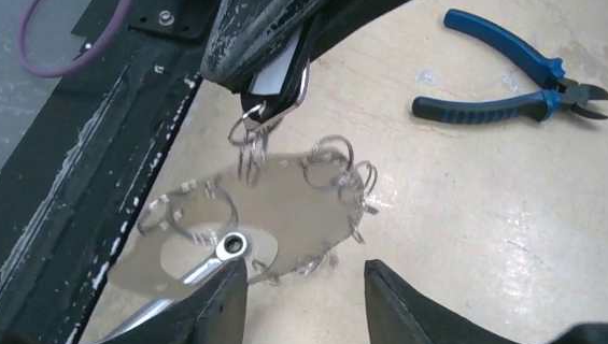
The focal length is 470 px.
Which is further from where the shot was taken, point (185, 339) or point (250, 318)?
point (250, 318)

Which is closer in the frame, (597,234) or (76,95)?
(597,234)

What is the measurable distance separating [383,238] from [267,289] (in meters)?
0.087

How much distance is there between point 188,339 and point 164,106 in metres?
0.323

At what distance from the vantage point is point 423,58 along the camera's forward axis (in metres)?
0.397

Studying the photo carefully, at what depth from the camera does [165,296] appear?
30.8 centimetres

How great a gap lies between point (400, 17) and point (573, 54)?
15.0 centimetres

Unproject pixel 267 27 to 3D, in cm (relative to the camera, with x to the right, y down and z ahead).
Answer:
(-0.9, -3.5, 11.4)

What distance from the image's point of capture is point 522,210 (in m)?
0.331

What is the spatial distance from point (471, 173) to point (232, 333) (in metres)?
0.270

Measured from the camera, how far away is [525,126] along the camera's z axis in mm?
362

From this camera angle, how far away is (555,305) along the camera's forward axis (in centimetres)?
29.9

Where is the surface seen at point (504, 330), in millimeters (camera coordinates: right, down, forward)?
(128, 101, 293)

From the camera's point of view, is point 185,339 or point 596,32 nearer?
point 185,339

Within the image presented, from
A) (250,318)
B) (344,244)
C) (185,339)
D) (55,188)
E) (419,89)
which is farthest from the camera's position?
(419,89)

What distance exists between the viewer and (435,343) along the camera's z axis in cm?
7.7

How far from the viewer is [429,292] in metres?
0.306

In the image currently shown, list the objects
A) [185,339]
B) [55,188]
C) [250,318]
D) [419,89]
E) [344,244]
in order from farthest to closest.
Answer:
[419,89] → [55,188] → [344,244] → [250,318] → [185,339]

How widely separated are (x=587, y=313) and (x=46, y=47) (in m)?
0.467

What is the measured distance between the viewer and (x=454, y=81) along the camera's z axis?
0.385m

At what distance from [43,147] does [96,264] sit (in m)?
0.108

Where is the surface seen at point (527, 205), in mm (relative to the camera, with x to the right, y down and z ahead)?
(161, 24, 332)

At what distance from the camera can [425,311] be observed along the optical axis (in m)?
0.095
